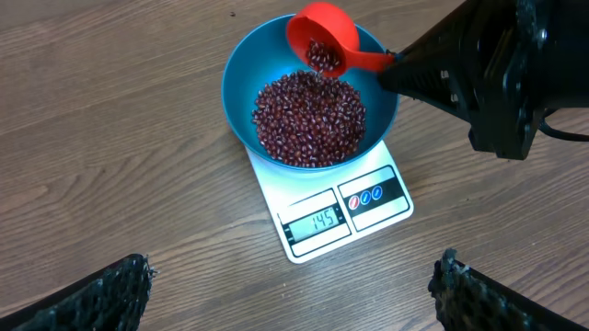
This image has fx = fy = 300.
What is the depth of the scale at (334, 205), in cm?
34.3
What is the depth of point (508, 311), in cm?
6.5
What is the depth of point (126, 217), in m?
0.347
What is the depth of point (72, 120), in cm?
38.3
